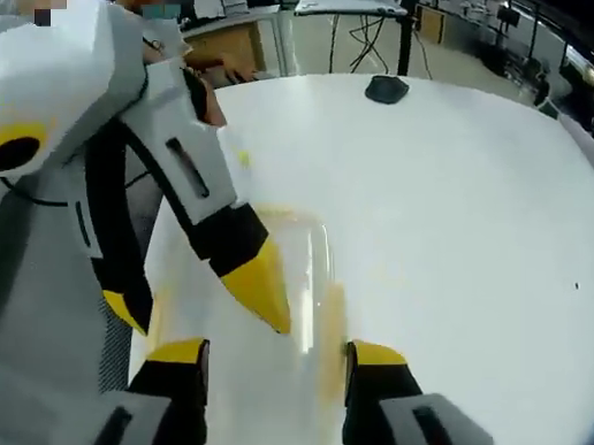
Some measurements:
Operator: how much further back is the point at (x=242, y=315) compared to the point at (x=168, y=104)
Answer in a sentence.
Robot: Along the viewing axis, the point at (x=242, y=315) lies beyond the point at (x=168, y=104) by 0.126m.
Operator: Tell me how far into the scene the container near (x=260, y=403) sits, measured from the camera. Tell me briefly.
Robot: The depth of the container near (x=260, y=403) is 0.159m.
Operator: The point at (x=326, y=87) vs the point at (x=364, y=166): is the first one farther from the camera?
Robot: Yes
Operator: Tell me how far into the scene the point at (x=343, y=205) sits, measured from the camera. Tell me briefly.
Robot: The camera is separated from the point at (x=343, y=205) by 0.257m.
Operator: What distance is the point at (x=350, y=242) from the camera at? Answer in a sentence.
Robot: The distance from the camera to the point at (x=350, y=242) is 0.233m.
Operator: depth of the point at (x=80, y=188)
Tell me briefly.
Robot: Measured from the camera, the point at (x=80, y=188) is 0.086m away.
